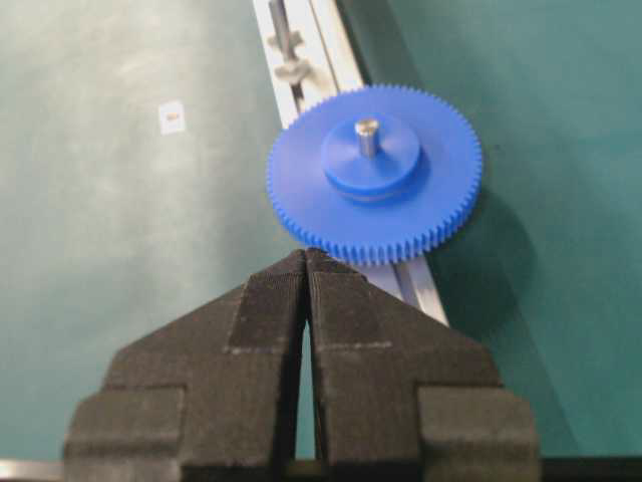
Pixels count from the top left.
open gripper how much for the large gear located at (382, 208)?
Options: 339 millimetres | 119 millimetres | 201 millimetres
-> 119 millimetres
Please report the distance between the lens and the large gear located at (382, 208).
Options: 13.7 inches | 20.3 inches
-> 13.7 inches
